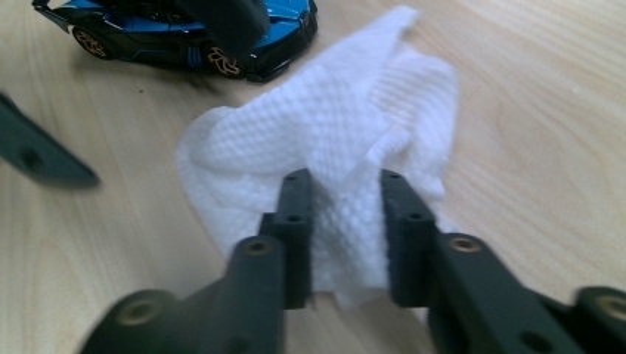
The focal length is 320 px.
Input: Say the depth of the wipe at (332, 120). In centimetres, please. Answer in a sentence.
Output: The wipe at (332, 120) lies at roughly 8.8cm from the camera.
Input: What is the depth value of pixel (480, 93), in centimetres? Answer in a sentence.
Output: Pixel (480, 93) has a depth from the camera of 13.2cm.
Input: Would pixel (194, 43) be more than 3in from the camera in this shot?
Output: yes
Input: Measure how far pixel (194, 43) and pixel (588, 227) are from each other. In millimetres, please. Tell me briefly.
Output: Straight-line distance, pixel (194, 43) to pixel (588, 227): 169mm.
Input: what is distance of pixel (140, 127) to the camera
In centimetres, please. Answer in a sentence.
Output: In camera coordinates, pixel (140, 127) has a depth of 15.5cm.
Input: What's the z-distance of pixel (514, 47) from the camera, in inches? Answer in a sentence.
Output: The estimated depth of pixel (514, 47) from the camera is 5.6in.
